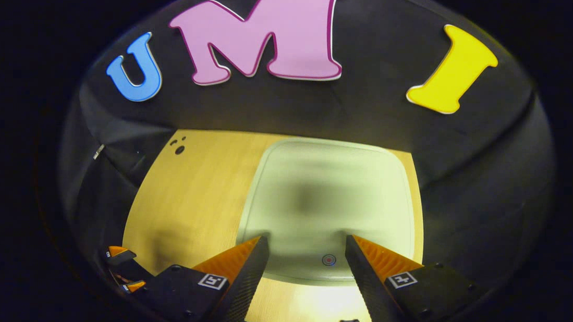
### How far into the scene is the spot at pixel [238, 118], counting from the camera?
54.4 centimeters

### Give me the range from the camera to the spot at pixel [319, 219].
18.2 centimeters

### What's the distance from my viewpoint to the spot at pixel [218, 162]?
59.3 centimeters

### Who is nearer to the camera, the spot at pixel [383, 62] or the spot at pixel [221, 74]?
The spot at pixel [383, 62]

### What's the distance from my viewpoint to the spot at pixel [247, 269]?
8.7 centimeters

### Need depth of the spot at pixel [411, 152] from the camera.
50.3 centimeters

